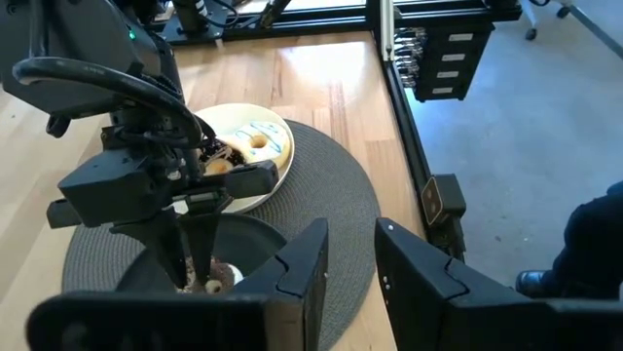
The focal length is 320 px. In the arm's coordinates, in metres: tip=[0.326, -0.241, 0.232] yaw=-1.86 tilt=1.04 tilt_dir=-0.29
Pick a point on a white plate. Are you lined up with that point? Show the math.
White plate: pixel (228, 116)
Going straight down, the gripper lands: below the picture
Error right in the picture ≈ -0.142 m
Error up in the picture ≈ 0.323 m
Picture right, in the arm's axes = (cos(yaw), sin(yaw)) = (cos(-1.86), sin(-1.86)) = (-0.285, -0.958)
Picture up, in the arm's axes = (-sin(yaw), cos(yaw)) = (0.958, -0.285)
Move = error right * picture right + error up * picture up = -0.142 * (-0.285, -0.958) + 0.323 * (0.958, -0.285) = (0.350, 0.044) m
Goal = tip + move = (0.326, -0.241) + (0.350, 0.044) = (0.676, -0.197) m
Length of the move = sqrt(0.350^2 + 0.044^2) = 0.353 m
Lined up (within 0.02 m)? 0.353 >= 0.02, so no
